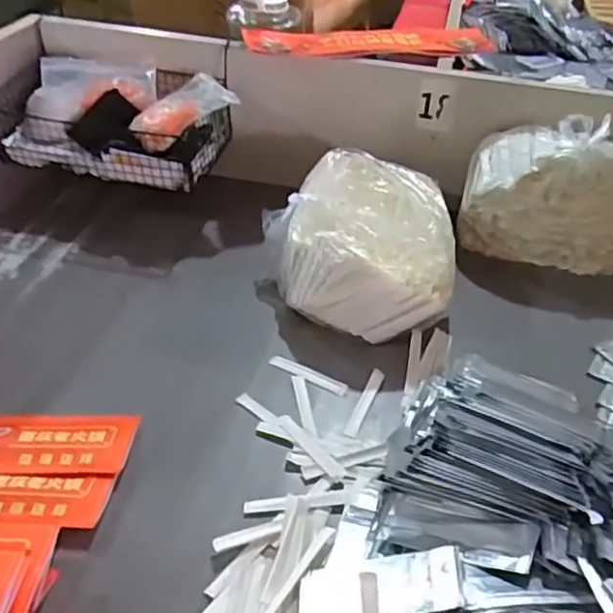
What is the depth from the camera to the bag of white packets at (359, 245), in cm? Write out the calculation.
Edge pixels: (365, 151), (365, 341)
Physical size across the view ~ 22.9 cm
Size in the image = 341 - 151 = 190 px
Focal length ~ 640 px
Depth = focal length * physical size / size in the image = 640 * 22.9 / 190 = 77.1 cm
